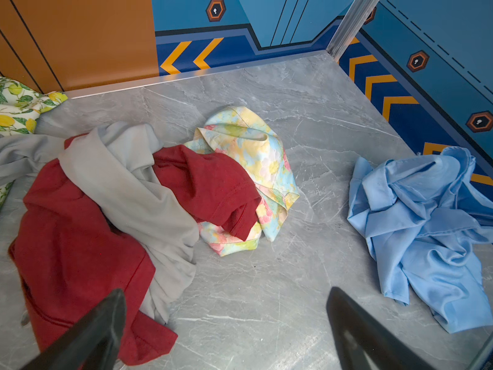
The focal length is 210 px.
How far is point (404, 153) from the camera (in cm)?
53.6
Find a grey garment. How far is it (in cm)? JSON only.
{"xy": [131, 192], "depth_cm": 23.4}
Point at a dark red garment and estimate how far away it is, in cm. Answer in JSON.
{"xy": [83, 240], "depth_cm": 21.4}
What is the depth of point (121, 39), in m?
0.41
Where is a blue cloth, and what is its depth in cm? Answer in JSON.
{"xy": [429, 218], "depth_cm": 36.1}
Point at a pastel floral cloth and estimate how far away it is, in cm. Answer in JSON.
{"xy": [256, 160], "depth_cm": 31.8}
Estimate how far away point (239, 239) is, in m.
0.32
